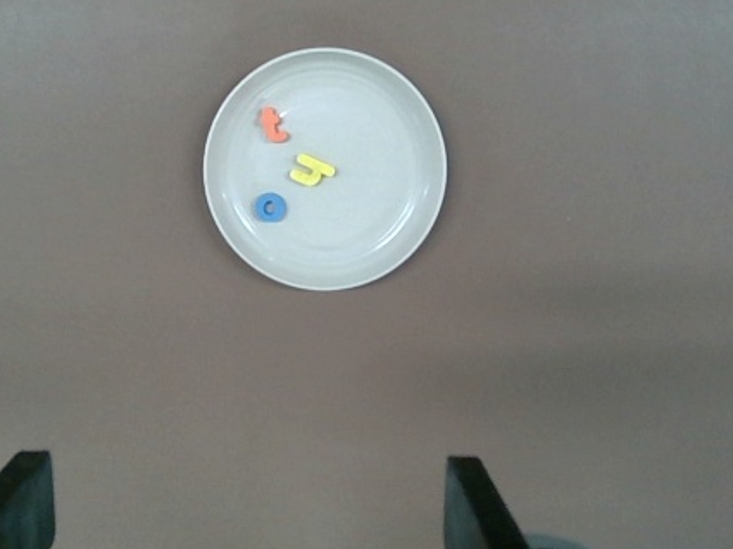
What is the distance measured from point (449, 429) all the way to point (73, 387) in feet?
1.14

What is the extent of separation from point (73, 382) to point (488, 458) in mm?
388

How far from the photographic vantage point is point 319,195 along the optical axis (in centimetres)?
56.7

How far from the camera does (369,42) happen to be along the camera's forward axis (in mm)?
542

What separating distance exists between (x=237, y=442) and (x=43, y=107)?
0.34 metres

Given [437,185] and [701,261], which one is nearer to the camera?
[437,185]

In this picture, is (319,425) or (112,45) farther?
(319,425)

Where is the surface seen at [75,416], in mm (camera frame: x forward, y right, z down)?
(605, -271, 133)

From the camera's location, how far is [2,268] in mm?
566

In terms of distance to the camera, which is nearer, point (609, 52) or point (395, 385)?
point (609, 52)

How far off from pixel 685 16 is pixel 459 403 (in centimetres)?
37.7

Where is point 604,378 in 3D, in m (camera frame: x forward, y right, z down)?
(0.626, 0.211, 0.092)

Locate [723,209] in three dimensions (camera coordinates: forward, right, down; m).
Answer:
(0.596, 0.303, -0.056)

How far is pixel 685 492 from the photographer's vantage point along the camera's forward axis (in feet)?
2.16

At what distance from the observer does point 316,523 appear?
0.65 m

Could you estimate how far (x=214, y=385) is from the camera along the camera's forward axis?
0.61 metres

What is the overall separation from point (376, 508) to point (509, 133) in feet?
1.19

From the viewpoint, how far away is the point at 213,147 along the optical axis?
53.5 centimetres

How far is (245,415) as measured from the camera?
614mm

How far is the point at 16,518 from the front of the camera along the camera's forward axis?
0.13m

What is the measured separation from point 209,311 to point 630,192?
1.239ft
